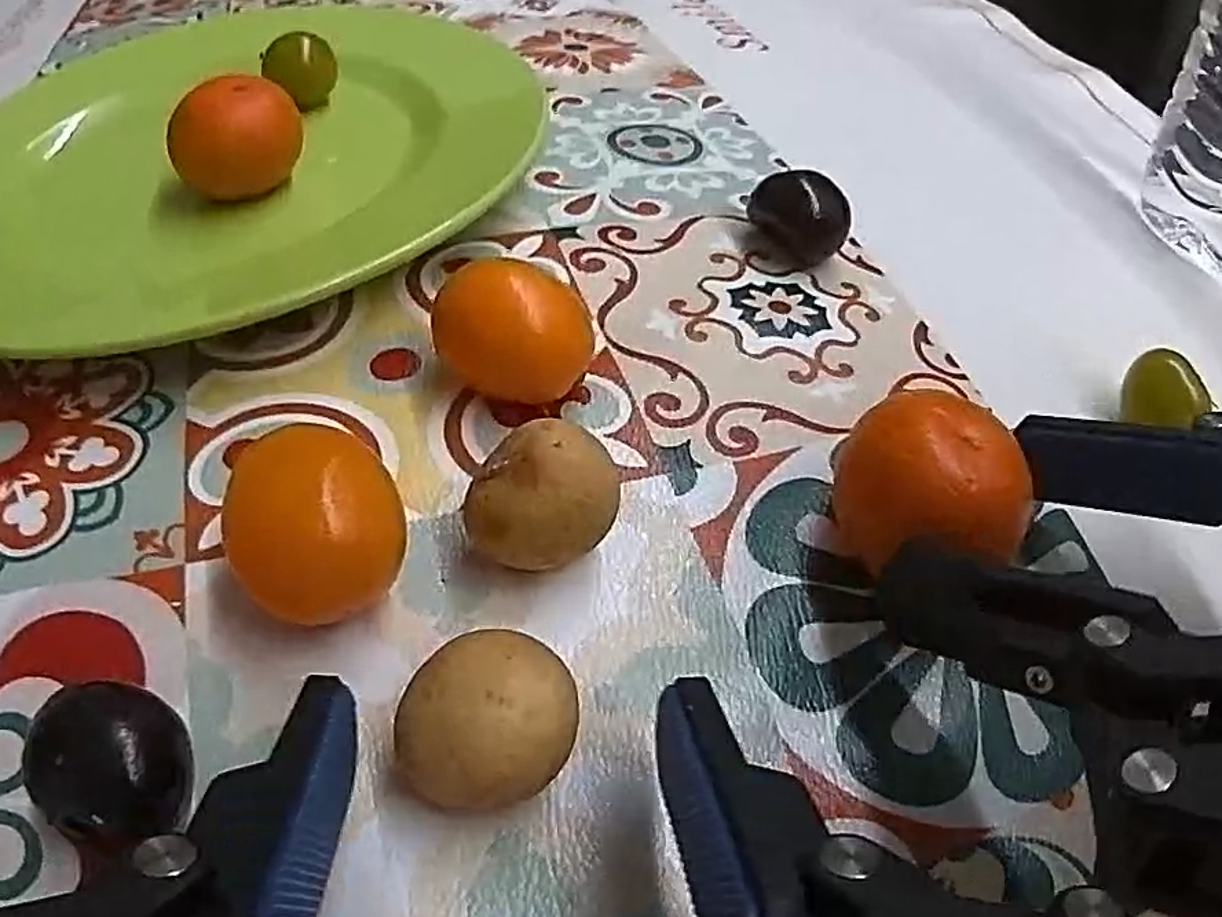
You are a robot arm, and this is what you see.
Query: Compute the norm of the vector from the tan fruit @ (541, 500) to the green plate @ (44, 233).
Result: Just about 19.0 cm.
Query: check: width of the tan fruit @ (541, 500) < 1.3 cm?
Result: no
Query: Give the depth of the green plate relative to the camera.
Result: 22.9 cm from the camera.
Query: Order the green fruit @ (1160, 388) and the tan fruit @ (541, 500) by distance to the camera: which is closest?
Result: The tan fruit is the nearer one.
